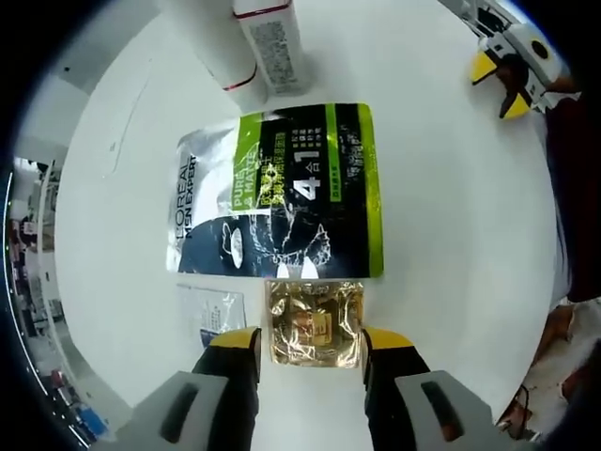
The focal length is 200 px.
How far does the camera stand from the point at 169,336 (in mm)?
130

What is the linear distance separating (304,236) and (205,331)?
0.348ft

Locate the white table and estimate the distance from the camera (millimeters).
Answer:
(452, 206), 111 millimeters

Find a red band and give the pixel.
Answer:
(263, 11)

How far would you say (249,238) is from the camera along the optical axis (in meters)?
0.121

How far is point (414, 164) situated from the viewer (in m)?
0.114

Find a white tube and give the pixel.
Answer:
(214, 47)

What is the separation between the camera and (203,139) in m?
0.126

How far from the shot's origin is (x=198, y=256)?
0.410ft

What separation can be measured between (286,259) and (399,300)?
76 millimetres

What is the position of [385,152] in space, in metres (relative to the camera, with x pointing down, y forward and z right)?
(-0.057, 0.116, 0.050)

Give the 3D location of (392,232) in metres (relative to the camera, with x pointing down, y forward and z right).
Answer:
(-0.004, 0.116, 0.052)

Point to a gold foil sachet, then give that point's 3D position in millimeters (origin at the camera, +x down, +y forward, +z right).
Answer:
[315, 321], at (51, 115, 4)

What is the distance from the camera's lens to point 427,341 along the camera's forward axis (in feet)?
0.366

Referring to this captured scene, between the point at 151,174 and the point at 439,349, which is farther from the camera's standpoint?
the point at 151,174

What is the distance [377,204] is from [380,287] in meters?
0.051

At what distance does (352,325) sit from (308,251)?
0.054 m

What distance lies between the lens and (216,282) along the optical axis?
125mm

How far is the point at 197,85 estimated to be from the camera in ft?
0.425

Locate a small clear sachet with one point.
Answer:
(216, 315)

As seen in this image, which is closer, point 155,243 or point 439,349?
point 439,349
